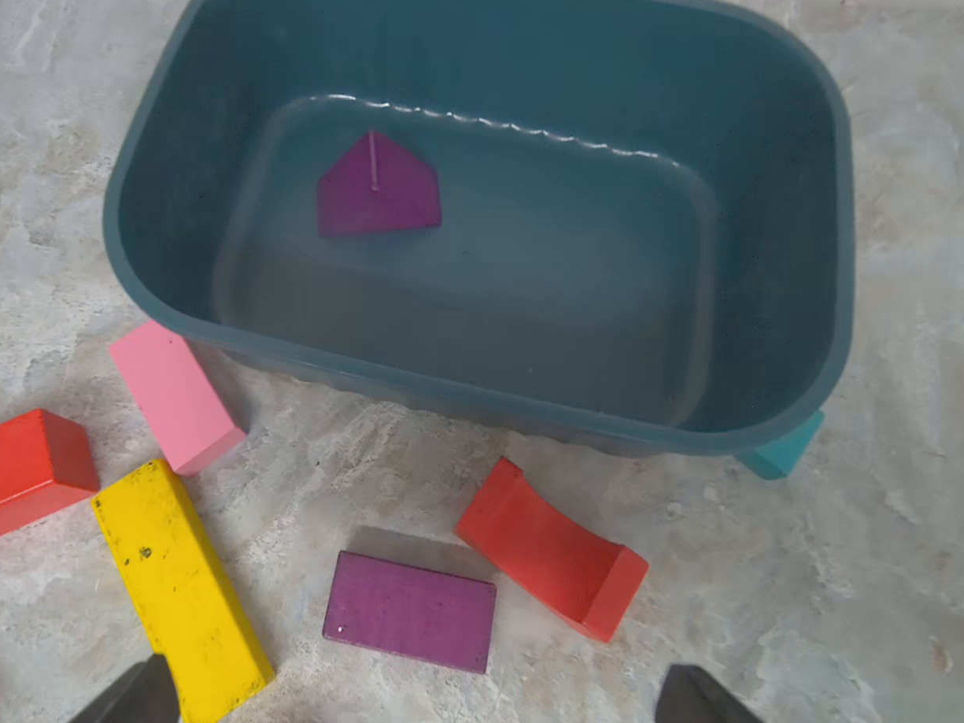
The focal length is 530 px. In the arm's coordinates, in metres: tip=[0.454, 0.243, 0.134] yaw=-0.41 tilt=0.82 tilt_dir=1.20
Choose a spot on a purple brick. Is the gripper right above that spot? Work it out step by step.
Purple brick: pixel (408, 610)
Spot straight below the gripper: (432, 636)
Gap right in the picture: about -0.008 m
Gap up in the picture: about 0.008 m
Picture right, in the arm's axes = (cos(yaw), sin(yaw)) = (cos(-0.41), sin(-0.41)) = (0.917, -0.399)
Picture up, in the arm's axes = (-sin(yaw), cos(yaw)) = (0.399, 0.917)
Move = gap right * picture right + gap up * picture up = -0.008 * (0.917, -0.399) + 0.008 * (0.399, 0.917) = (-0.004, 0.011) m
New position = tip + move = (0.454, 0.243) + (-0.004, 0.011) = (0.450, 0.254) m
Length of the move = sqrt((-0.004)^2 + 0.011^2) = 0.012 m
Lined up (within 0.02 m)? 0.012 < 0.02, so yes
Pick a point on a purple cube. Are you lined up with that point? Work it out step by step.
Purple cube: pixel (377, 190)
Spot straight below the gripper: (432, 636)
Gap right in the picture: about -0.022 m
Gap up in the picture: about 0.162 m
Picture right, in the arm's axes = (cos(yaw), sin(yaw)) = (cos(-0.41), sin(-0.41)) = (0.917, -0.399)
Picture up, in the arm's axes = (-sin(yaw), cos(yaw)) = (0.399, 0.917)
Move = gap right * picture right + gap up * picture up = -0.022 * (0.917, -0.399) + 0.162 * (0.399, 0.917) = (0.044, 0.157) m
New position = tip + move = (0.454, 0.243) + (0.044, 0.157) = (0.498, 0.400) m
Length of the move = sqrt(0.044^2 + 0.157^2) = 0.163 m
Lined up (within 0.02 m)? 0.163 >= 0.02, so no
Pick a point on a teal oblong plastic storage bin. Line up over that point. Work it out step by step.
Teal oblong plastic storage bin: pixel (618, 305)
Spot straight below the gripper: (432, 636)
Gap right in the picture: about 0.084 m
Gap up in the picture: about 0.126 m
Picture right, in the arm's axes = (cos(yaw), sin(yaw)) = (cos(-0.41), sin(-0.41)) = (0.917, -0.399)
Picture up, in the arm's axes = (-sin(yaw), cos(yaw)) = (0.399, 0.917)
Move = gap right * picture right + gap up * picture up = 0.084 * (0.917, -0.399) + 0.126 * (0.399, 0.917) = (0.127, 0.082) m
New position = tip + move = (0.454, 0.243) + (0.127, 0.082) = (0.581, 0.325) m
Length of the move = sqrt(0.127^2 + 0.082^2) = 0.151 m
Lined up already (within 0.02 m)? 0.151 >= 0.02, so no
